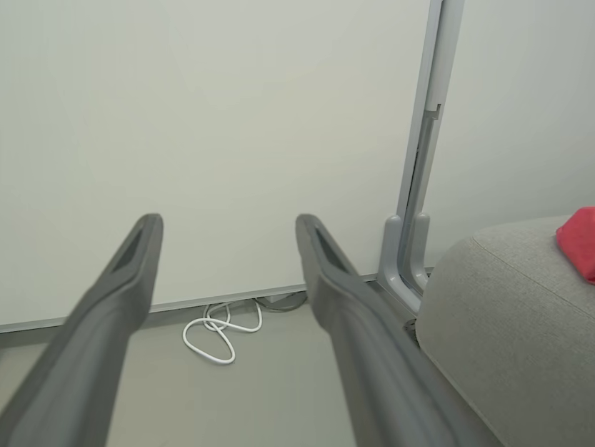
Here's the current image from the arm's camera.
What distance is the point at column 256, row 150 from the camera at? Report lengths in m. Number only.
0.703
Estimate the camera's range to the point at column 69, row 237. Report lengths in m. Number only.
0.644
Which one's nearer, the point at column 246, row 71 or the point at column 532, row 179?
point at column 246, row 71
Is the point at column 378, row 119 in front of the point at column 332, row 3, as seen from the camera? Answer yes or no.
no
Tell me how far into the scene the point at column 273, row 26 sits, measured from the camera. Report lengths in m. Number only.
0.613
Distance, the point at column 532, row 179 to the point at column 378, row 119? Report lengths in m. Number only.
0.498
